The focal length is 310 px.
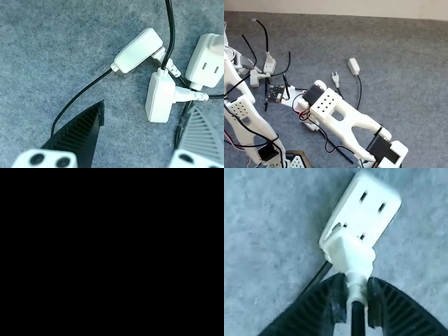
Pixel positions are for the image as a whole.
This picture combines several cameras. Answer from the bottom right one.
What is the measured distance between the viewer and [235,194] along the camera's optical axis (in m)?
0.189

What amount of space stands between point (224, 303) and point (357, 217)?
0.110 metres

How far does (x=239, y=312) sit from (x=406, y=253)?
0.385 ft

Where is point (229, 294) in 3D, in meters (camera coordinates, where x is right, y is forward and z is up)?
(-0.068, 0.216, -0.027)

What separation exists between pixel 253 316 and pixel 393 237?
10.9 cm

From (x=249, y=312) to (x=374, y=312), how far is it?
0.414ft

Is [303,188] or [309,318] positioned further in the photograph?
[303,188]

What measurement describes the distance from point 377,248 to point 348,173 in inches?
2.03

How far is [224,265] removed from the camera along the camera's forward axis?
20.8 cm

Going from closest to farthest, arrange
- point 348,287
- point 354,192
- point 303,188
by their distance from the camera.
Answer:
point 348,287 → point 354,192 → point 303,188

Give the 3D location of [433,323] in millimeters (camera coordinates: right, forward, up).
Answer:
(30, 95, -22)

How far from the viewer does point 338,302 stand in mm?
115

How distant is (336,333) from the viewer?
0.223 metres

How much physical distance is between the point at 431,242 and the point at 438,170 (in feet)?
0.152

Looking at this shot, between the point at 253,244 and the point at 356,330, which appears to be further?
the point at 253,244

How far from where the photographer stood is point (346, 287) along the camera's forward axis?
0.414 ft

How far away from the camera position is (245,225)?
197 mm

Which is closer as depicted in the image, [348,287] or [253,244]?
[348,287]

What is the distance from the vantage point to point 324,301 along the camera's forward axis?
11.0 cm

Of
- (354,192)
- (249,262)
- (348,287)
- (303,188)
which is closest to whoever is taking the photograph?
(348,287)

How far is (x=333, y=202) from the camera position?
0.188m

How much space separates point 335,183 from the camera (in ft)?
0.603

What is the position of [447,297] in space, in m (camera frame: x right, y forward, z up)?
(0.076, 0.208, -0.032)
